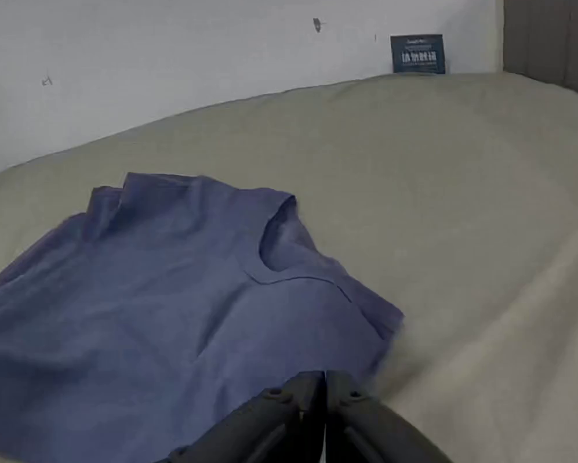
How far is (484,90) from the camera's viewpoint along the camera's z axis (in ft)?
1.988

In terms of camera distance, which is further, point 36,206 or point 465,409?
point 36,206

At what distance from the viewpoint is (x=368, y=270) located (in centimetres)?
27.8

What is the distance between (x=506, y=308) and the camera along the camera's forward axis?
21.2 cm

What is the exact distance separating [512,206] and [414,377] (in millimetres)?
223

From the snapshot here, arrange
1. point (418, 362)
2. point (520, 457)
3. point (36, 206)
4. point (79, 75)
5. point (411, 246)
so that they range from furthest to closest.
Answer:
1. point (79, 75)
2. point (36, 206)
3. point (411, 246)
4. point (418, 362)
5. point (520, 457)

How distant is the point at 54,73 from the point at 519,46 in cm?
149.9

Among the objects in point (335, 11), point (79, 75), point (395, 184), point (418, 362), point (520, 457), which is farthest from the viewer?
point (79, 75)

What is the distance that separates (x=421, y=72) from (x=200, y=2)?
719 millimetres

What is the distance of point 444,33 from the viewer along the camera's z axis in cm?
84.5

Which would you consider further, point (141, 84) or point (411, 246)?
point (141, 84)

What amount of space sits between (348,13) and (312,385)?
1.029 meters

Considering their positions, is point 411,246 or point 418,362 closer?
point 418,362

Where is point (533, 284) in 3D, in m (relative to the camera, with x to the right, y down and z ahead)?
(0.200, 0.044, 0.219)

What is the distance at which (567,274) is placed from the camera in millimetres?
214

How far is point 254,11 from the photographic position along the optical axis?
834mm

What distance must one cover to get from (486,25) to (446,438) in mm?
1172

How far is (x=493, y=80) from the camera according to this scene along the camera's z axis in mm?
658

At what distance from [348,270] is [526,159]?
0.992 ft

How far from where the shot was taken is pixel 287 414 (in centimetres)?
7.6

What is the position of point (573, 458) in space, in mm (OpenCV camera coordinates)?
(166, 139, 115)

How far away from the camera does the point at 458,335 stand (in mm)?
208

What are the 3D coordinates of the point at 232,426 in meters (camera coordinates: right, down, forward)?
(-0.014, 0.046, 0.070)
